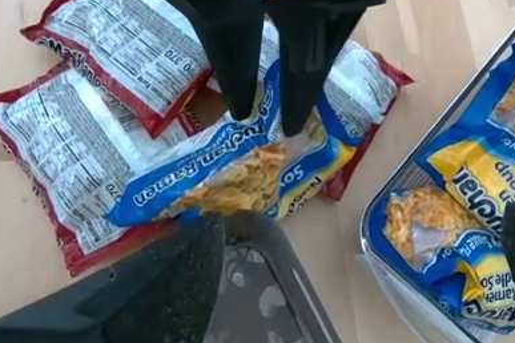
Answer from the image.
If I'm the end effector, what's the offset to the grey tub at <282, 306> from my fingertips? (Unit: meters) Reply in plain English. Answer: 0.037 metres to the left, 0.141 metres down and 0.143 metres forward, gripper frame.
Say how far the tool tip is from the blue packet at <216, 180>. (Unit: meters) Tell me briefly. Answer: My estimate: 0.146 metres.
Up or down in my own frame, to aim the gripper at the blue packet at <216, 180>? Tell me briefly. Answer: It's down.
